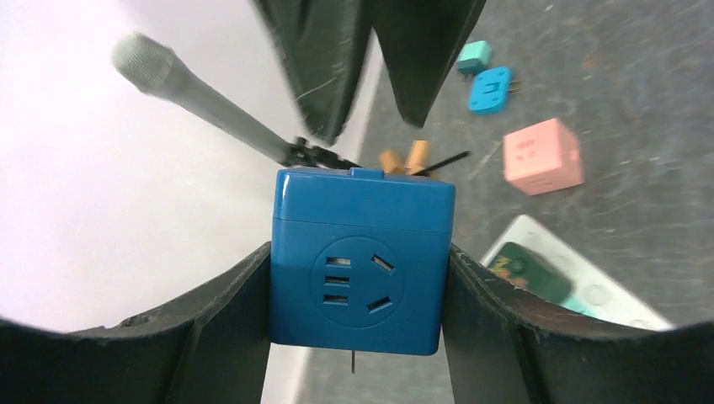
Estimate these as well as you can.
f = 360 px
<question>Give me the range from the camera to the spot at [131, 241]. Roughly is fine. Answer in a sentence.</question>
<answer>The spot at [131, 241] appears at a camera distance of 55 cm.</answer>
<question>At what distance from the camera does the spot at [474, 82] appear? Roughly is fine. Answer in a sentence.</question>
<answer>Measured from the camera, the spot at [474, 82] is 57 cm away.</answer>
<question>In this picture, how far from the camera is the spot at [559, 45]? Roughly is fine. Answer in a sentence.</question>
<answer>The range from the camera to the spot at [559, 45] is 47 cm.</answer>
<question>quick q: the spot at [475, 293] farther from cam than the spot at [514, 358]?</question>
<answer>yes</answer>
<question>What depth would a depth sensor at the camera report for the spot at [20, 140]? Roughly is fine. Answer in a sentence.</question>
<answer>Measured from the camera, the spot at [20, 140] is 47 cm away.</answer>
<question>I want to know how far the spot at [641, 274] is from the camera. Roughly is fine. Answer in a sentence.</question>
<answer>By my estimate, the spot at [641, 274] is 33 cm from the camera.</answer>
